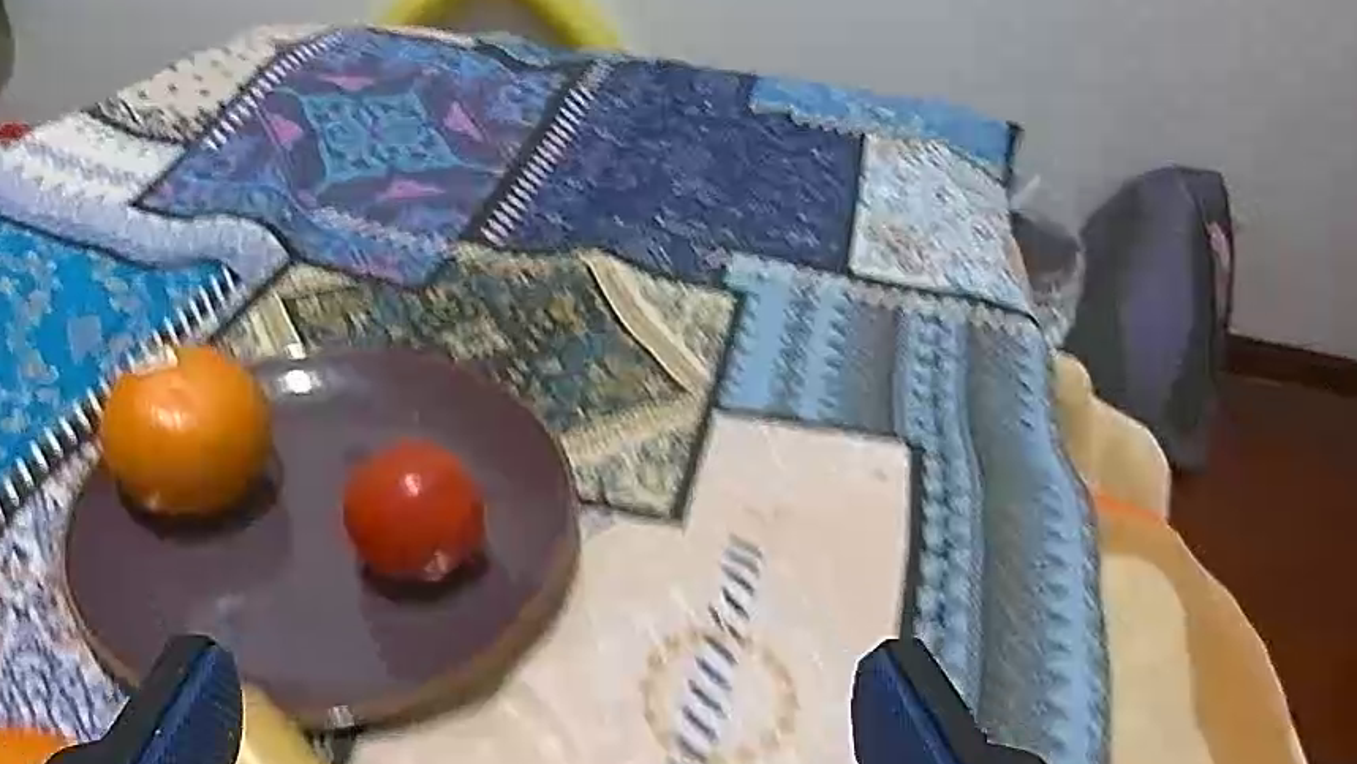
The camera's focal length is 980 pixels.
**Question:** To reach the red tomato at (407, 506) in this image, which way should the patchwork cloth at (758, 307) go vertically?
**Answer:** down

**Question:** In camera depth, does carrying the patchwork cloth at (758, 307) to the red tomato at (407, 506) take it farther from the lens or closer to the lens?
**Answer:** closer

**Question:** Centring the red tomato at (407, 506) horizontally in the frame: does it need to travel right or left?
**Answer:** right

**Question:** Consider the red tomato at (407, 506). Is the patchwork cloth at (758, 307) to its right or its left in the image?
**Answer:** right

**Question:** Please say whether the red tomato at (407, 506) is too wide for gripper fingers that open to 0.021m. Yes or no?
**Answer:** yes

